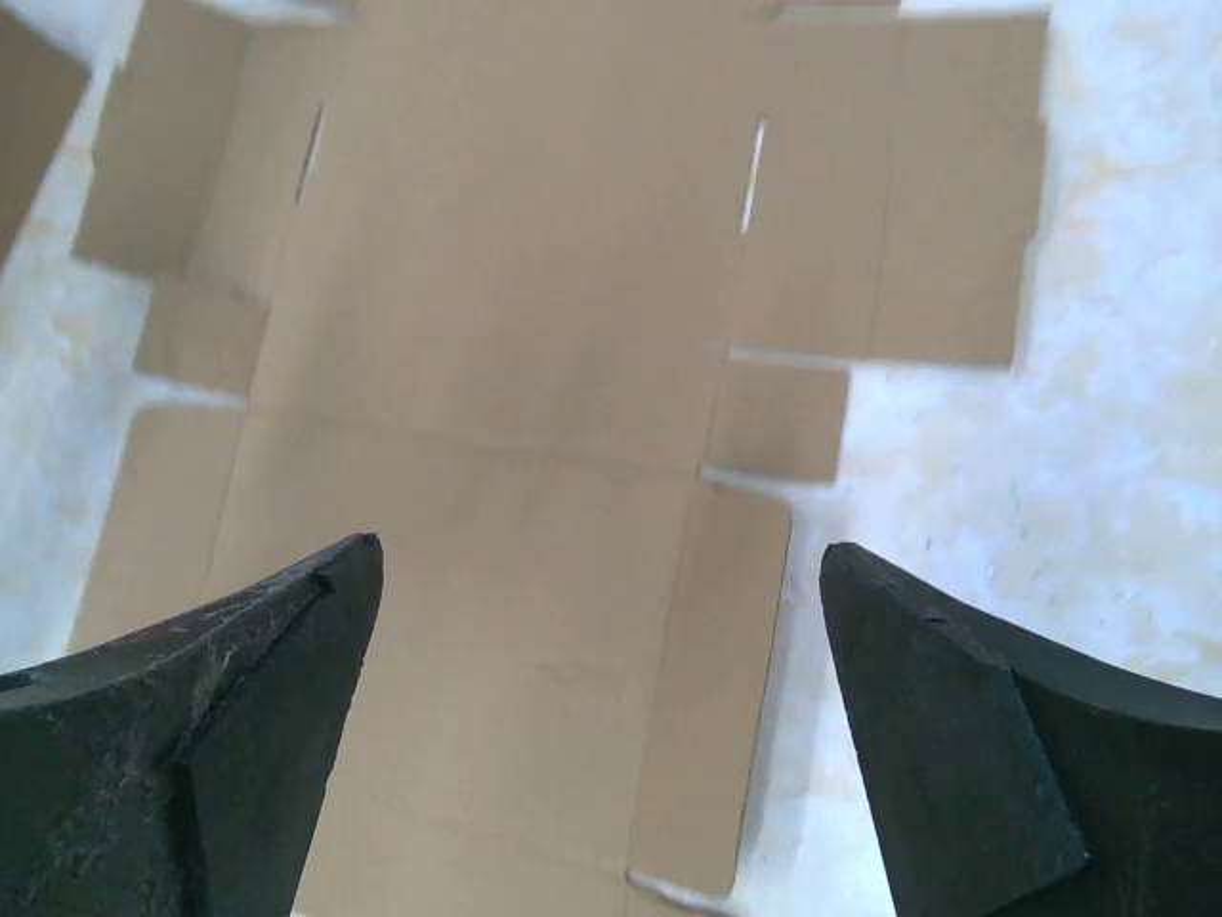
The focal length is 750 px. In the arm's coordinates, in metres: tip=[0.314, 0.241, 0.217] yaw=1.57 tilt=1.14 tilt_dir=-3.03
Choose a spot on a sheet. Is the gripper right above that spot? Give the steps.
Sheet: at (537, 287)
Going straight down, the gripper lands at: (701, 620)
Error right in the image ≈ -0.079 m
Error up in the image ≈ 0.168 m
Image right, in the arm's axes = (cos(yaw), sin(yaw)) = (cos(1.57), sin(1.57)) = (0.001, 1.000)
Image up, in the arm's axes = (-sin(yaw), cos(yaw)) = (-1.000, 0.001)
Move = error right · image right + error up · image up = -0.079 · (0.001, 1.000) + 0.168 · (-1.000, 0.001) = (-0.168, -0.079) m
Goal = tip + move = (0.314, 0.241) + (-0.168, -0.079) = (0.146, 0.162) m
Length of the move = √((-0.168)² + (-0.079)²) = 0.186 m
Lined up (within 0.02 m)? 0.186 ≥ 0.02, so no
